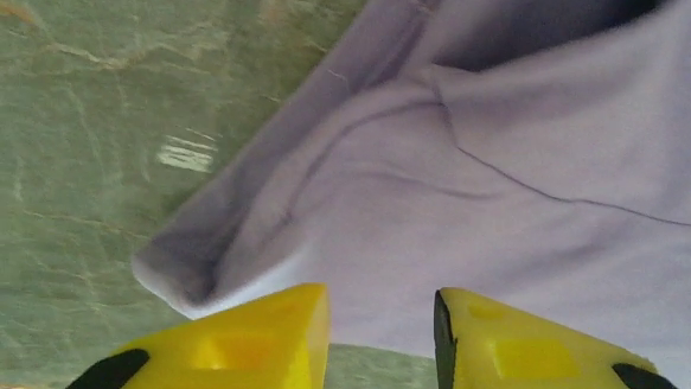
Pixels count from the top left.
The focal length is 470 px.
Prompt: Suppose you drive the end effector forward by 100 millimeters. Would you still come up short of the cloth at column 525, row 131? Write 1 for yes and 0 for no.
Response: 0

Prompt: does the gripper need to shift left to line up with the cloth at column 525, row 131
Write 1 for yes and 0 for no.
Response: 0

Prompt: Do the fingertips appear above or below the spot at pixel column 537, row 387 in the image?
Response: above

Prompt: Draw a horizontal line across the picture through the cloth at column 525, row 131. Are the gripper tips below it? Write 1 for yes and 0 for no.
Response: 1

